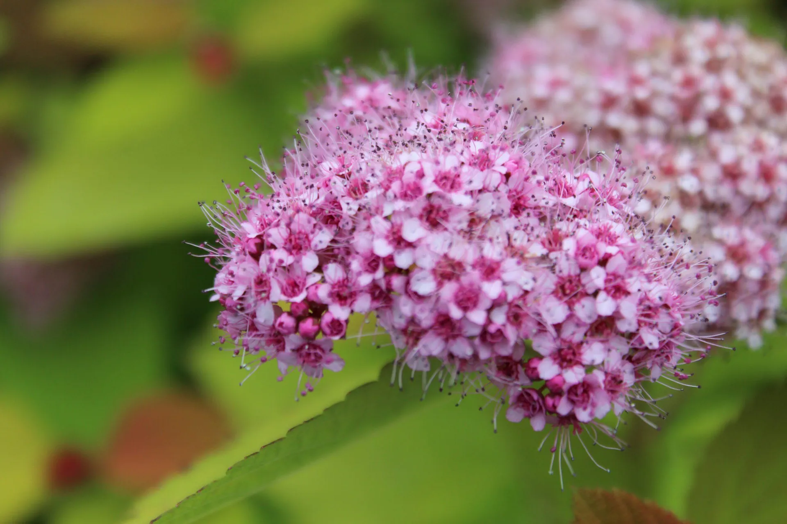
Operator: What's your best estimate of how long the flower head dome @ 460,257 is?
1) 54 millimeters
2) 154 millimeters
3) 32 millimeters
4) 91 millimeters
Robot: 1)
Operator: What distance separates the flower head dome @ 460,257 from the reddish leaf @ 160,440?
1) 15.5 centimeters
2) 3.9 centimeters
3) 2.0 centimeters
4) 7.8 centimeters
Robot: 4)
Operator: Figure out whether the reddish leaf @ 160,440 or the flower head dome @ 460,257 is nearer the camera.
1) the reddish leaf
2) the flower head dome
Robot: 2)
